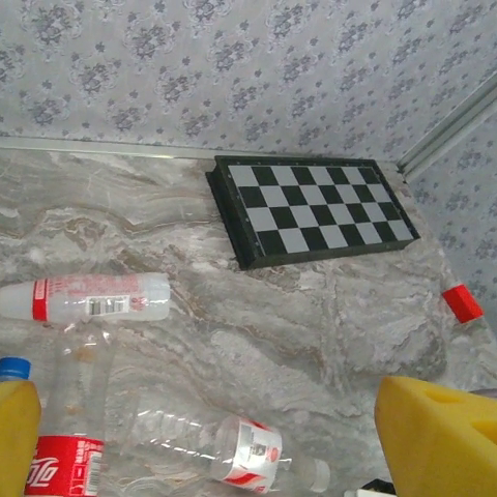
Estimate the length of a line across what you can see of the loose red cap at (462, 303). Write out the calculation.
Real size ≈ 6.0 cm
Opposite edges: (452, 288), (473, 319)
Apparent size = sqrt((473 - 452)^2 + (319 - 288)^2) = 37 px
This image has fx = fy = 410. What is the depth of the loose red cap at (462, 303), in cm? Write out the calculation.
Depth = focal length * real size / apparent size = 410 * 6.0 / 37 = 66.5 cm
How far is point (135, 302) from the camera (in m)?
0.44
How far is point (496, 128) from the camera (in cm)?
76.9
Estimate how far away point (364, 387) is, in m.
0.56
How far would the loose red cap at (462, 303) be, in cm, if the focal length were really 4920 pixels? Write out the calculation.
Depth = focal length * real size / apparent size = 4920 * 6.0 / 37 = 797.8 cm
